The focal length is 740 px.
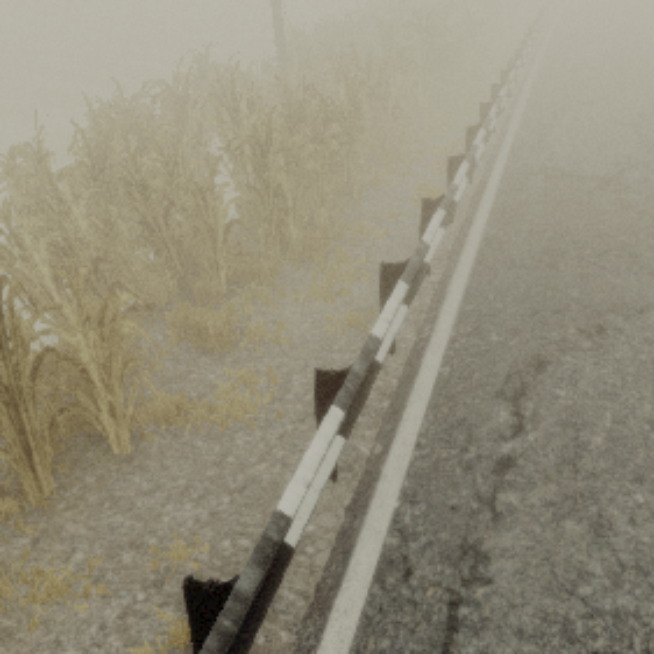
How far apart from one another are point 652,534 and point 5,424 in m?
4.20

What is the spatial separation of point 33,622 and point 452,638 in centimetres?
239

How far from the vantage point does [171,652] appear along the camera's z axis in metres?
4.02

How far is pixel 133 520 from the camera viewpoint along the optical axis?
5055 millimetres

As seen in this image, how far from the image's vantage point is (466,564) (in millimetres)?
4293

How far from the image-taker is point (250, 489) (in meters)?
5.31

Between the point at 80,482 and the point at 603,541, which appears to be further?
the point at 80,482

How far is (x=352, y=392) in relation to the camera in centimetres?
464

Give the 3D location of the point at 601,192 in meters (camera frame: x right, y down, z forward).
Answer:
(3.94, -1.87, 10.84)

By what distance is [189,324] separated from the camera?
7235 millimetres

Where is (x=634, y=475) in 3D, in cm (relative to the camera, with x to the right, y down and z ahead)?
(207, 102, 493)

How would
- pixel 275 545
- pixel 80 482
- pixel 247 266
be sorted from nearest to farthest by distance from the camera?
pixel 275 545 → pixel 80 482 → pixel 247 266

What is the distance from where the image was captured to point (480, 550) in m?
4.39

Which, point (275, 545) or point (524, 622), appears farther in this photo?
point (524, 622)

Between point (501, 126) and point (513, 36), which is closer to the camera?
point (501, 126)

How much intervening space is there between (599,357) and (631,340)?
0.45m

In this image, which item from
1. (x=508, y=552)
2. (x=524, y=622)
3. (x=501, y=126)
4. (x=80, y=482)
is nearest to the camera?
(x=524, y=622)

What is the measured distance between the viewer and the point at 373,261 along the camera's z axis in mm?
9338

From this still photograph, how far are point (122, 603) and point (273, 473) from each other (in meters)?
1.51

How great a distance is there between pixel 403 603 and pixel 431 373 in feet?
8.79

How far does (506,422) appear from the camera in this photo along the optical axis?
563 centimetres
